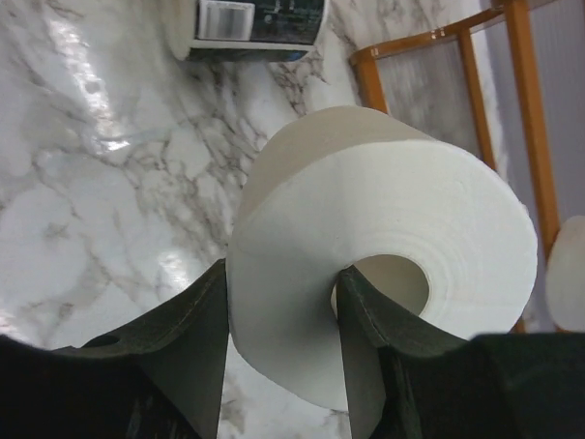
How far is point 73,219 from me, looking through this camera? [millimeters]
Answer: 293 mm
Please report the distance between the lens and point 295,258. [millimeters]
Answer: 124 mm
Of point 405,305 and point 435,205, which one is farther from the camera?
Answer: point 405,305
In the actual world, point 317,340 is how far from point 435,205? [millimeters]
Answer: 63 mm
distance camera point 183,259
[millimeters]
Answer: 335 mm
Please estimate how far point 405,305 lies from point 73,219. [millimeters]
Answer: 262 mm
What's the as-the-crow-flies distance from point 295,258 to point 183,259? [millimeters]
Answer: 233 mm
